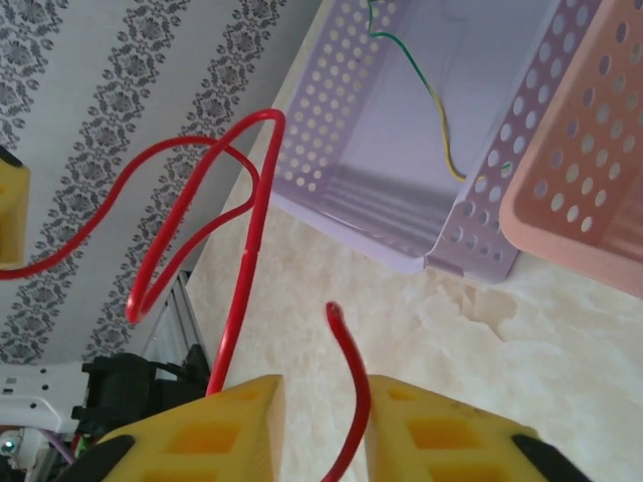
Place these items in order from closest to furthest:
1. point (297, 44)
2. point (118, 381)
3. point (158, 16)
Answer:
point (118, 381) → point (158, 16) → point (297, 44)

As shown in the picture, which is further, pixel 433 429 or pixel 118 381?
pixel 118 381

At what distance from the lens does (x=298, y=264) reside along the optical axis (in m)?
0.45

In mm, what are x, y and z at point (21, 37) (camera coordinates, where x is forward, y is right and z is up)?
(533, -408, 282)

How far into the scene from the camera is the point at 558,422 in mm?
205

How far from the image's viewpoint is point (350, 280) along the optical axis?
0.37 metres

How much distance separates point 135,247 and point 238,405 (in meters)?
0.71

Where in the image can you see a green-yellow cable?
(432,99)

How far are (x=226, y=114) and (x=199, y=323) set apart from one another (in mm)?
360

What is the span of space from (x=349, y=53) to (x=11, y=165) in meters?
0.35

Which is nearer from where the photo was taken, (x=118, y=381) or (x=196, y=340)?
(x=118, y=381)

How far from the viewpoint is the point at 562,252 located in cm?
14.8

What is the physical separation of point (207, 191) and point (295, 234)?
326 millimetres

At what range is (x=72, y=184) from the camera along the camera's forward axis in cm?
62.8

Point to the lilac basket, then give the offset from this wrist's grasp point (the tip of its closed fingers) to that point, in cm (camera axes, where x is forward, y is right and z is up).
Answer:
[402, 211], offset (24.9, 6.9, 6.5)

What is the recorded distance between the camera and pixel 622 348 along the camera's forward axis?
193mm

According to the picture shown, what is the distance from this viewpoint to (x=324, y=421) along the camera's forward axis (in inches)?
13.39

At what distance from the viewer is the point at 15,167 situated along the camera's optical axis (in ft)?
0.42

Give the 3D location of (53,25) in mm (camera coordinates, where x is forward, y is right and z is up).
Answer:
(542, -372, 305)
